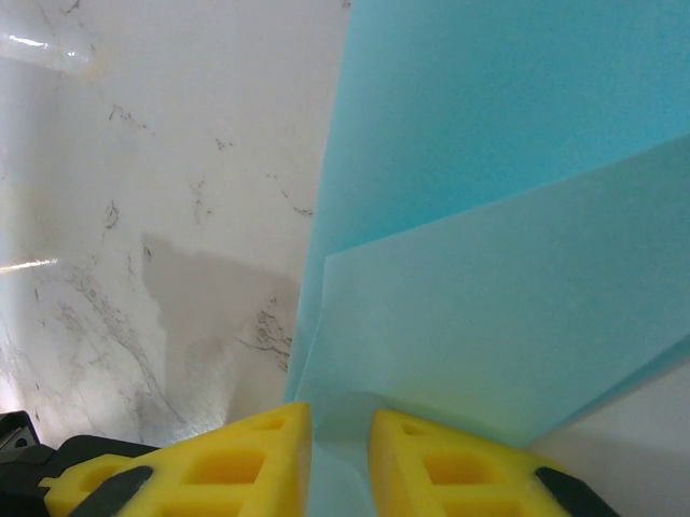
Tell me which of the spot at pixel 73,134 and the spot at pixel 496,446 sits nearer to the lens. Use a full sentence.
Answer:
Of the spot at pixel 73,134 and the spot at pixel 496,446, the lower depth value goes to the spot at pixel 496,446.
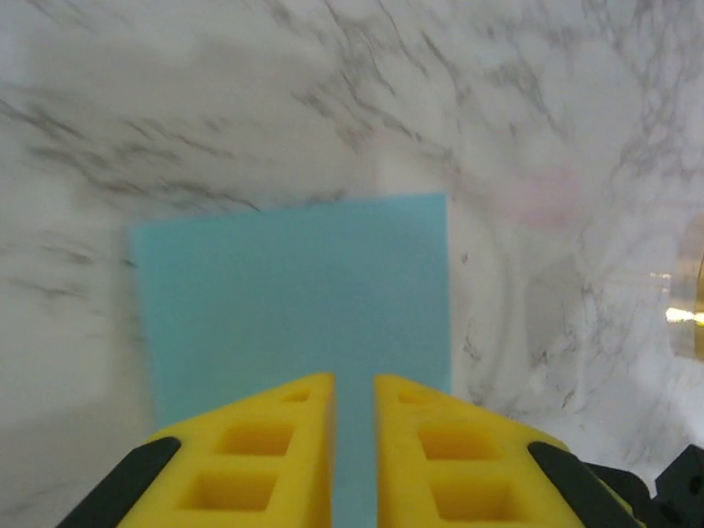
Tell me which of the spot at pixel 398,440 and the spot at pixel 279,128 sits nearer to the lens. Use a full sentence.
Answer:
Of the spot at pixel 398,440 and the spot at pixel 279,128, the lower depth value goes to the spot at pixel 398,440.
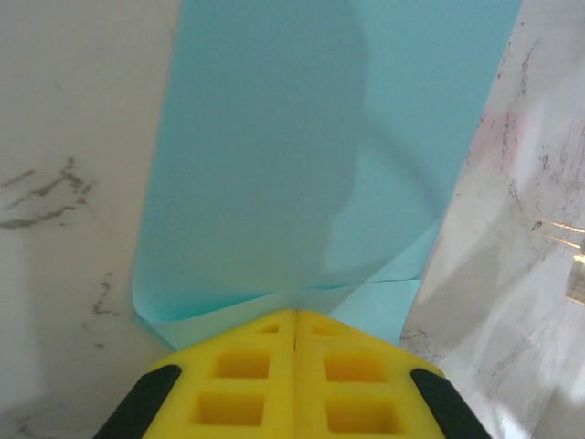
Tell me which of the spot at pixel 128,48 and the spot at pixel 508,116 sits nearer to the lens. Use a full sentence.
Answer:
Of the spot at pixel 128,48 and the spot at pixel 508,116, the lower depth value goes to the spot at pixel 128,48.
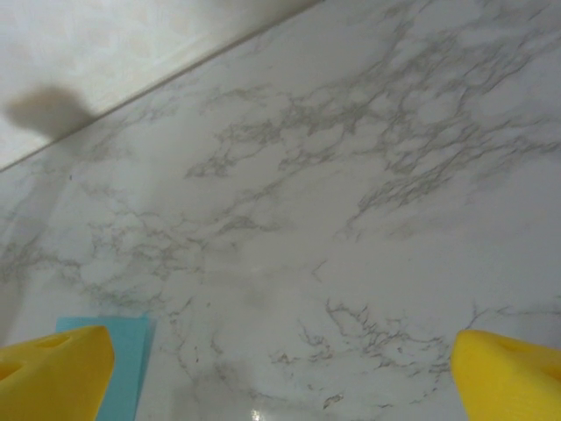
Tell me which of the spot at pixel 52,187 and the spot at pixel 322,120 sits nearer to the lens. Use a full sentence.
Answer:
Of the spot at pixel 52,187 and the spot at pixel 322,120, the lower depth value goes to the spot at pixel 322,120.
